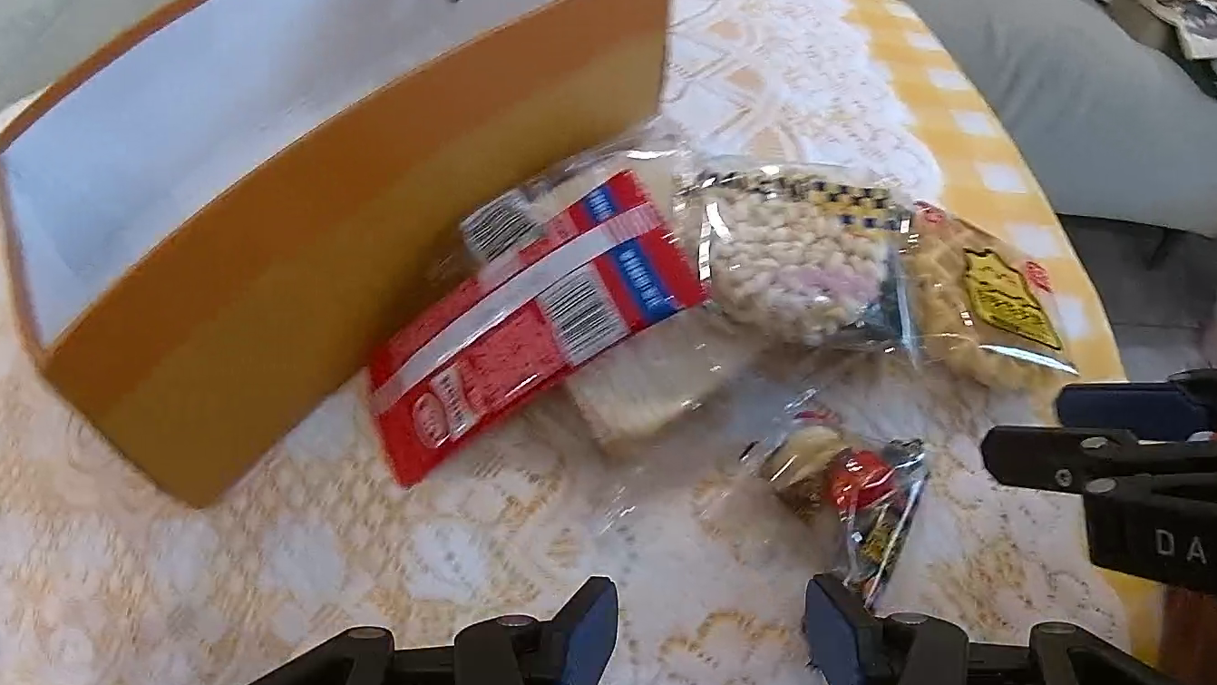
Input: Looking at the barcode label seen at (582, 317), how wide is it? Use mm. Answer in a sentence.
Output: The real width of the barcode label seen at (582, 317) is roughly 23 millimeters.
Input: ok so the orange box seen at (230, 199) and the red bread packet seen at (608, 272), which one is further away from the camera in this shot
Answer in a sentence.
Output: Given the orange box seen at (230, 199) and the red bread packet seen at (608, 272), the farther one from the lens is the red bread packet.
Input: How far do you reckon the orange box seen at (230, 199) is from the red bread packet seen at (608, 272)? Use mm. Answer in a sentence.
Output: Between the orange box seen at (230, 199) and the red bread packet seen at (608, 272), the distance is 131 millimeters.
